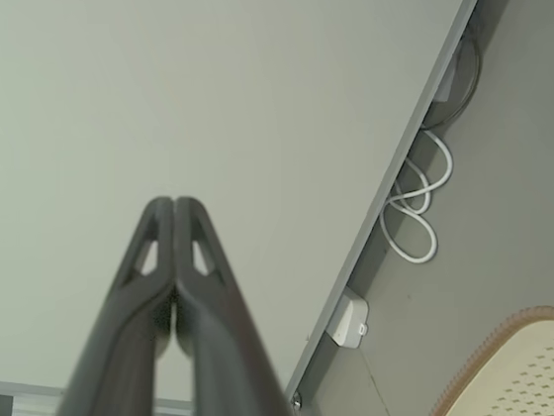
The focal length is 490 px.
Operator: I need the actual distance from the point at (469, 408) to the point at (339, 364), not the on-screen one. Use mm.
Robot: ~501 mm
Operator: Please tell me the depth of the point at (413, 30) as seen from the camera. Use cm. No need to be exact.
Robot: ~69 cm
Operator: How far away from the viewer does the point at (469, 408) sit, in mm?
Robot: ~516 mm
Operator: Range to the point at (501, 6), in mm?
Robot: ~744 mm
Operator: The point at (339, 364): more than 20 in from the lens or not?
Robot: Yep
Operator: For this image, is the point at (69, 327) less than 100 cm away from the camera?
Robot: Yep
